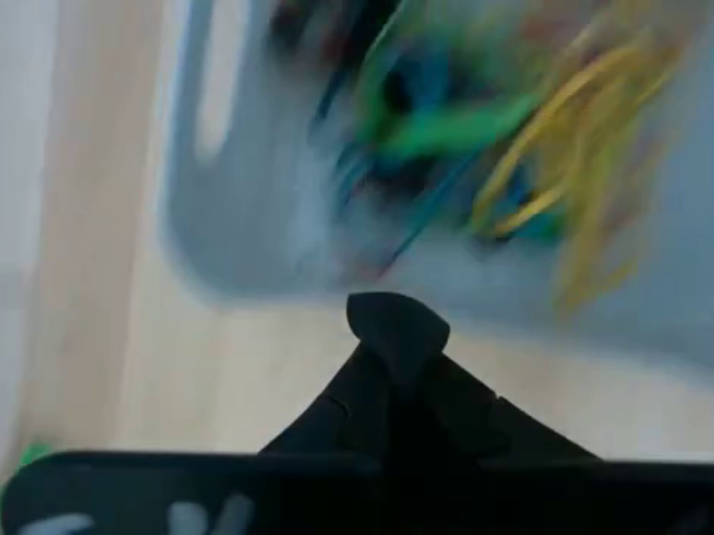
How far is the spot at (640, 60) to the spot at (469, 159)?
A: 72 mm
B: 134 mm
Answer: A
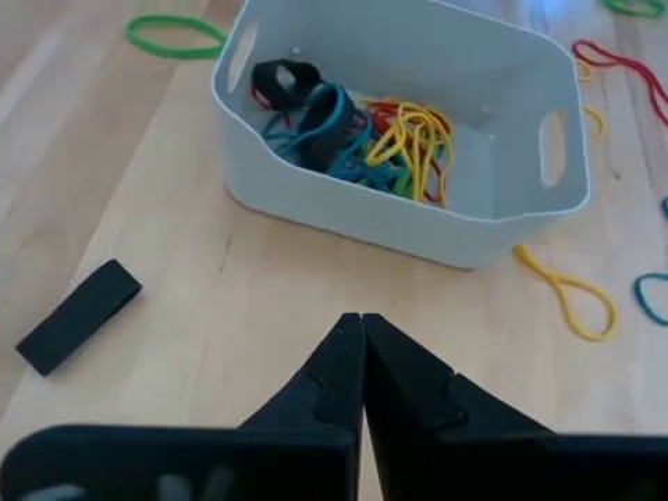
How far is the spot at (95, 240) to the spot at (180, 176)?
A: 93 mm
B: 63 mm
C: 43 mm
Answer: B
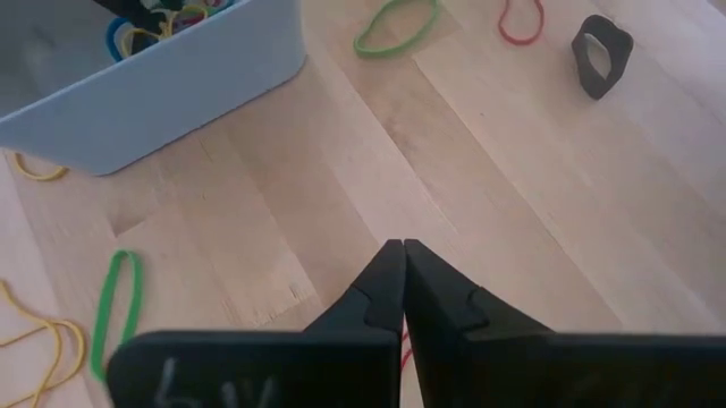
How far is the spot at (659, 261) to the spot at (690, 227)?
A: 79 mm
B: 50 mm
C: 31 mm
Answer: C
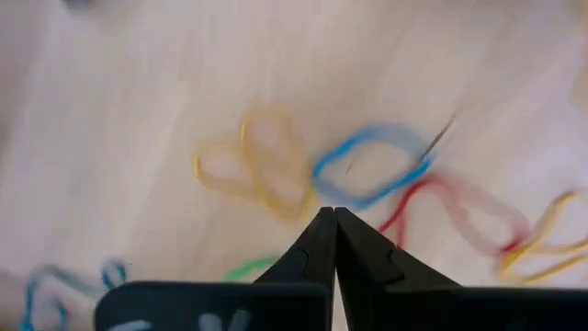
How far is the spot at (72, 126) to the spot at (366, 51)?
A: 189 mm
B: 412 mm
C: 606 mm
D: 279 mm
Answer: A
